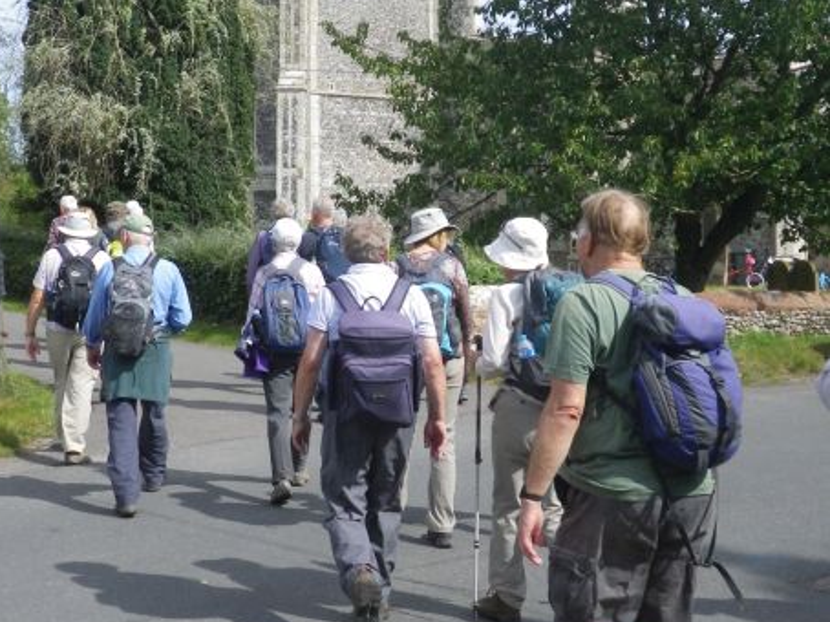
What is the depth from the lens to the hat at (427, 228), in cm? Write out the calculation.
Edge pixels: (403, 243), (449, 219)
Actual span across the view ~ 26.5 cm
Span in the image = sqrt((449 - 403)**2 + (243 - 219)**2) = 52 px
Focal length ~ 1290 px
Distance = focal length * actual span / span in the image = 1290 * 26.5 / 52 = 657.4 cm
